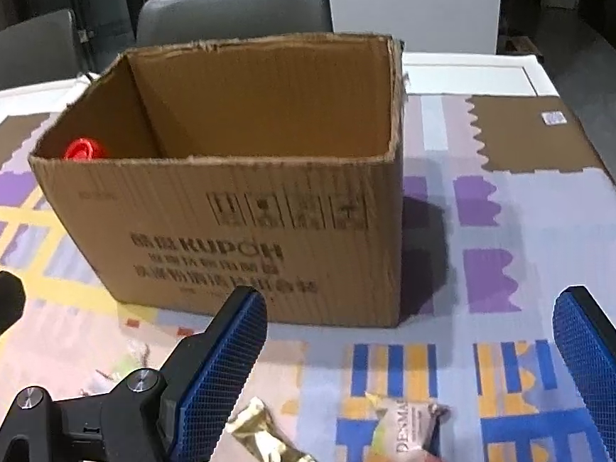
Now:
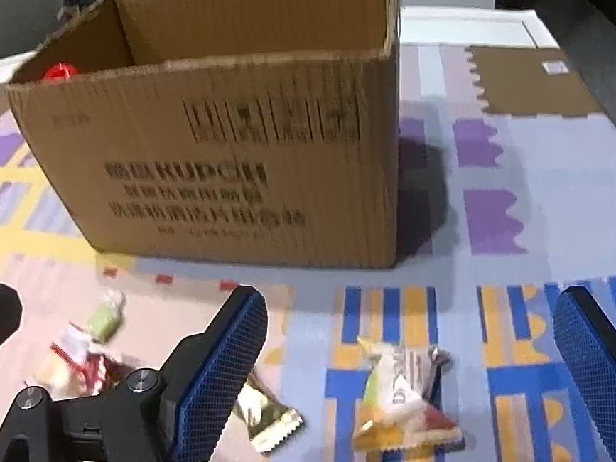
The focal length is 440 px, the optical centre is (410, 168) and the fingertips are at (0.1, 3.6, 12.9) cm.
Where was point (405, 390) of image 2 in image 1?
[407, 440]
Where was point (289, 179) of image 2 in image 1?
[303, 257]
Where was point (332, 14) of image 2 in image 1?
[340, 87]
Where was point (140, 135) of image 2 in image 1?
[164, 214]
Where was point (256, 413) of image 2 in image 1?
[275, 457]
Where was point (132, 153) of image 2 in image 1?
[157, 228]
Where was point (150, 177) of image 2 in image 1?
[173, 248]
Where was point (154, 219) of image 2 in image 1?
[176, 282]
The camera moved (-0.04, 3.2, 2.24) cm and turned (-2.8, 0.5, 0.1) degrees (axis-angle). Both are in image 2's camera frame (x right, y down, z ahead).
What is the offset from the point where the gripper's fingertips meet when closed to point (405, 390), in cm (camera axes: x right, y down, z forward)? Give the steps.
Same point in image 1: (407, 440)
Lens distortion: too large to triangulate
Depth by eye ≈ 18.2 cm
Right of the camera ≈ -0.2 cm
Down from the camera ≈ 10.1 cm
From the fingertips = (right, down, depth) - fingertips = (-0.2, 10.1, 18.2) - (0.1, 3.6, 12.9) = (-0.3, 6.5, 5.3) cm
Between the fingers? no
